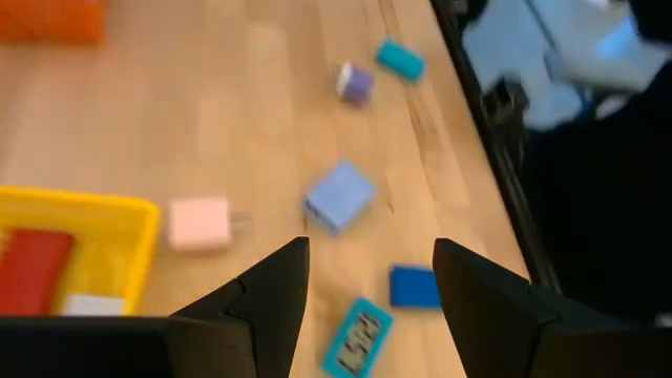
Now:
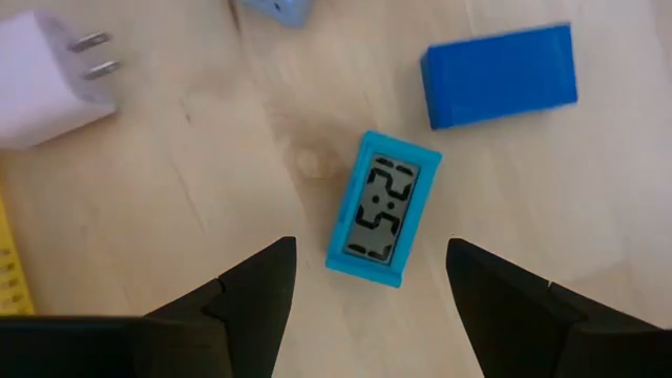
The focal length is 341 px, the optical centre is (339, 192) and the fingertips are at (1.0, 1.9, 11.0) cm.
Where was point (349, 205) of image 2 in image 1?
[342, 335]
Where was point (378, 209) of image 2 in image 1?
[358, 342]
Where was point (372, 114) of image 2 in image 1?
[361, 290]
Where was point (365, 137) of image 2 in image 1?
[359, 299]
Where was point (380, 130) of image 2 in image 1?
[366, 298]
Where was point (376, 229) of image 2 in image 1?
[354, 354]
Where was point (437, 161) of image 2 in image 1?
[391, 321]
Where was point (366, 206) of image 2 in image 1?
[352, 338]
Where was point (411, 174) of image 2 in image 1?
[377, 326]
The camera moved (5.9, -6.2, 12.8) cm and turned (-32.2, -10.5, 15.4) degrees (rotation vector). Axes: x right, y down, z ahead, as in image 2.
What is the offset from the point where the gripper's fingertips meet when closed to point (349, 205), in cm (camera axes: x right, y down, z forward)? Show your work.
Same point in image 1: (342, 335)
Lens distortion: small
Without the rotation = (342, 335) rotated by (32.2, 10.5, -15.4) degrees = (415, 124)
Parallax in y = 124 - 205 = -81 px
Pixels from centre = 124 - 192 = -68 px
Depth = (focal length * move down - pixels from centre * move ahead) / parallax = (341 * (-6.2) - (-68) * 12.8) / (-81) = (-2114.2 - (-870.4)) / (-81) = -1243.8 / (-81) = 15.4 cm
Right of the camera = (x - centre x) * depth / focal length = (349 - 339) * 15.4 / 341 = 0.5 cm
Down from the camera = (y - centre y) * depth / focal length = (205 - 192) * 15.4 / 341 = 0.6 cm
From the fingertips = (right, down, depth) - fingertips = (0.5, 0.6, 15.4) - (1.0, 1.9, 11.0) = (-0.5, -1.3, 4.4) cm
Between the fingers? no
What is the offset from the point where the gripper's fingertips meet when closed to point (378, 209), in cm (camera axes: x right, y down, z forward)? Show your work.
Same point in image 1: (358, 342)
Lens distortion: small
Without the rotation = (358, 342) rotated by (32.2, 10.5, -15.4) degrees = (432, 126)
Parallax in y = 126 - 209 = -83 px
Pixels from centre = 126 - 192 = -66 px
Depth = (focal length * move down - pixels from centre * move ahead) / parallax = (341 * (-6.2) - (-66) * 12.8) / (-83) = (-2114.2 - (-844.8)) / (-83) = -1269.4 / (-83) = 15.3 cm
Right of the camera = (x - centre x) * depth / focal length = (378 - 339) * 15.3 / 341 = 1.7 cm
Down from the camera = (y - centre y) * depth / focal length = (209 - 192) * 15.3 / 341 = 0.8 cm
From the fingertips = (right, down, depth) - fingertips = (1.7, 0.8, 15.3) - (1.0, 1.9, 11.0) = (0.7, -1.1, 4.3) cm
Between the fingers? no
